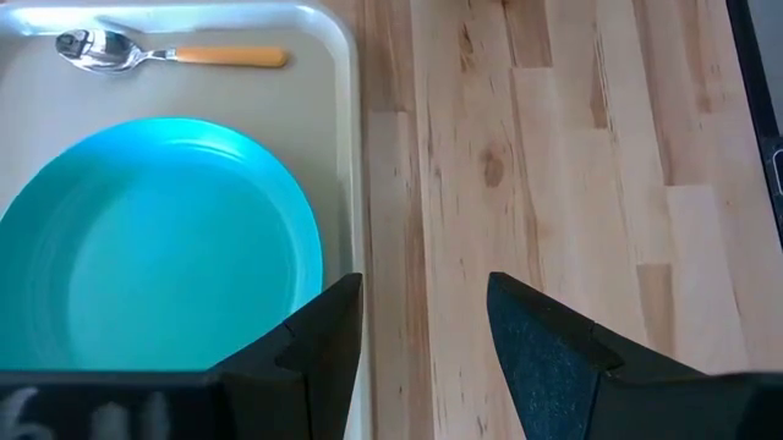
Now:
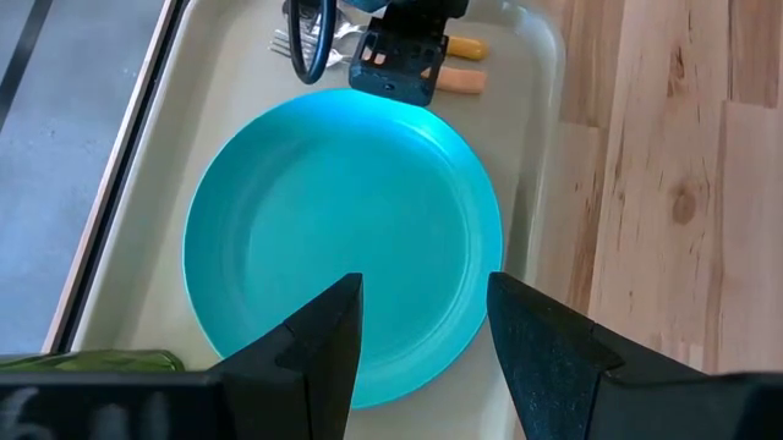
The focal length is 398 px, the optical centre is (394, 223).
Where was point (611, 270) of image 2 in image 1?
[440, 244]
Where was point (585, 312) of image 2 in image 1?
[424, 289]
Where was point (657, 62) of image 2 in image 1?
[448, 42]
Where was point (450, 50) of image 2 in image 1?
[249, 61]
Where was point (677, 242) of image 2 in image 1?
[493, 204]
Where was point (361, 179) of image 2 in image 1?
[179, 210]
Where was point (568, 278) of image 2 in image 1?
[402, 262]
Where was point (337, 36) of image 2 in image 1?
[129, 66]
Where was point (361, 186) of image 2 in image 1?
[181, 218]
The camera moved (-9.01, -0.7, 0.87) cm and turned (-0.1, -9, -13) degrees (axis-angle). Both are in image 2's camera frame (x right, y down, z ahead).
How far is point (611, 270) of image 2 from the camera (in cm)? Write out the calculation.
Same point in image 1: (440, 244)
Lens distortion: small
Without the rotation = (440, 244) rotated by (0.1, 9, 13) degrees = (498, 261)
Parallax in x = 498 - 611 = -113 px
Pixels from centre = 498 - 394 = 104 px
Depth = (focal length · move right - pixels from centre · move ahead) / parallax = (398 · (-9.01) - 104 · 0.87) / (-113) = (-3585.98 - 90.48) / (-113) = -3676.46 / (-113) = 32.5 cm
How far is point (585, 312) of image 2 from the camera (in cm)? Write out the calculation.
Same point in image 1: (424, 289)
Lens distortion: small
Without the rotation = (424, 289) rotated by (0.1, 9, 13) degrees = (471, 302)
Parallax in x = 471 - 585 = -114 px
Pixels from centre = 471 - 394 = 77 px
Depth = (focal length · move right - pixels from centre · move ahead) / parallax = (398 · (-9.01) - 77 · 0.87) / (-114) = (-3585.98 - 66.99) / (-114) = -3652.97 / (-114) = 32.0 cm
